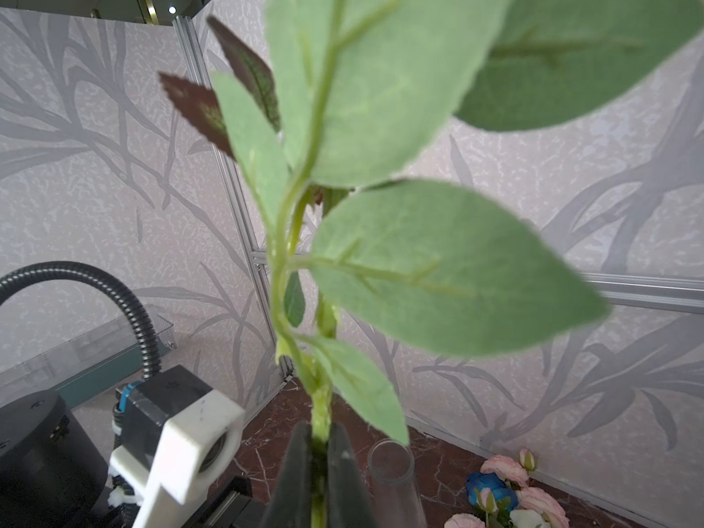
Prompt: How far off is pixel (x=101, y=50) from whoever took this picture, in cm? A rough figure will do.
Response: 54 centimetres

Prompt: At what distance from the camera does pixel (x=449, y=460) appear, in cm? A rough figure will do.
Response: 65 centimetres

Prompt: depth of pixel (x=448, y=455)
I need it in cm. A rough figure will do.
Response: 66 centimetres

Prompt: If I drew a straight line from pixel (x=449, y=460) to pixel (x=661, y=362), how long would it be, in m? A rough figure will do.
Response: 0.39 metres

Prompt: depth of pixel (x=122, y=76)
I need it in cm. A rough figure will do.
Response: 57 centimetres

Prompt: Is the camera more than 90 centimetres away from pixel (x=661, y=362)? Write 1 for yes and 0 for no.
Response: 0

